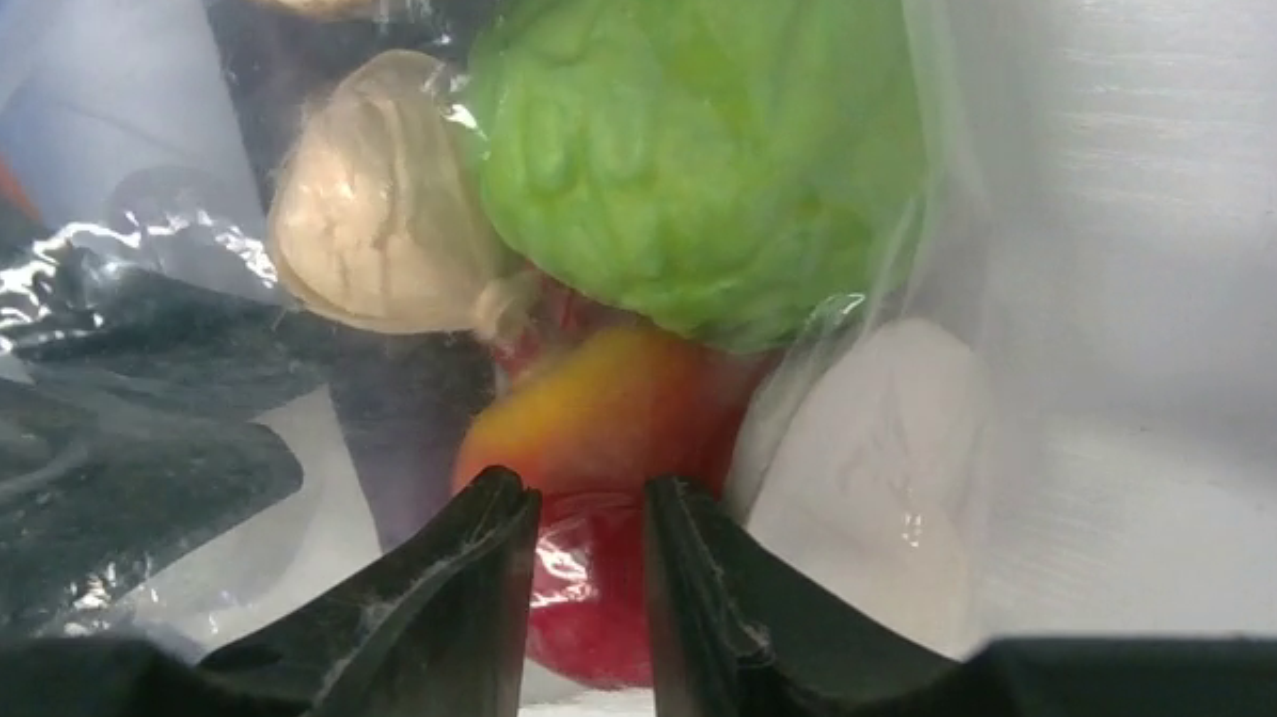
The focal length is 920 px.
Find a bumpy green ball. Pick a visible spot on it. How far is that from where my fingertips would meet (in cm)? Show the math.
Where the fingertips would meet: pixel (588, 482), depth ≈ 14.9 cm
Bumpy green ball: pixel (695, 94), depth ≈ 12.7 cm
Forward = object depth - fingertip depth = 12.7 - 14.9 = -2.2 cm
Right of the fingertips ≈ 1.5 cm
Down from the fingertips ≈ -5.6 cm
Total distance = sqrt(forward^2 + right^2 + down^2) = sqrt((-2.2)^2 + 1.5^2 + (-5.6)^2) = 6.2 cm
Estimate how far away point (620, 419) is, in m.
0.15
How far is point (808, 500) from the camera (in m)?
0.15
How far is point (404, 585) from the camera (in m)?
0.09
